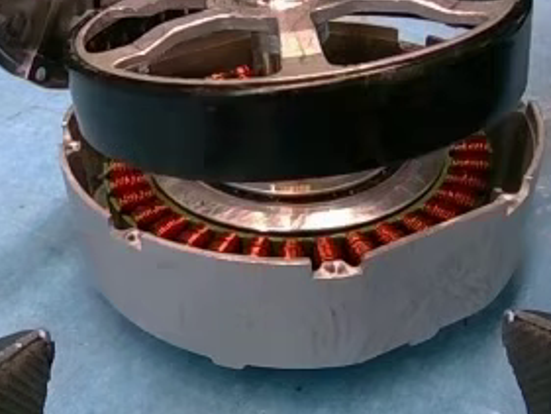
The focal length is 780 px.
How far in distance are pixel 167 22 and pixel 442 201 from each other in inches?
2.33

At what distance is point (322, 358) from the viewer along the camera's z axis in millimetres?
126

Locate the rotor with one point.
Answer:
(300,61)

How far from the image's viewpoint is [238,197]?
0.139 m

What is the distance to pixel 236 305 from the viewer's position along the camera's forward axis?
121 mm

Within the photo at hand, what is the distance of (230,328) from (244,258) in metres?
0.015

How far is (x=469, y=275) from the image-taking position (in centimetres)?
13.0

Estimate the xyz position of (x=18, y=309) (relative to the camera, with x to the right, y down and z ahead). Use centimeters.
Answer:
(-5.2, 2.1, 15.4)

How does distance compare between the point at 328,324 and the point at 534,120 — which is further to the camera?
the point at 534,120

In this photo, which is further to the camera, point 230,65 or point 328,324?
point 230,65

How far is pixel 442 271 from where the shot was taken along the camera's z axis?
4.95 inches

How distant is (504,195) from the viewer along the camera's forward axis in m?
0.132

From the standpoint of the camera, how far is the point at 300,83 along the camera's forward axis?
0.108m

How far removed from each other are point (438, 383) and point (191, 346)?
45mm

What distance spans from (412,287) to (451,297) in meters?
0.011

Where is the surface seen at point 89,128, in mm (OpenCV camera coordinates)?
(-31, -13, 129)

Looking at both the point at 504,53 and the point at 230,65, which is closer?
the point at 504,53

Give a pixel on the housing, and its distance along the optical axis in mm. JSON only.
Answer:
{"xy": [308, 281], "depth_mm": 116}

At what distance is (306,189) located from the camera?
0.140m
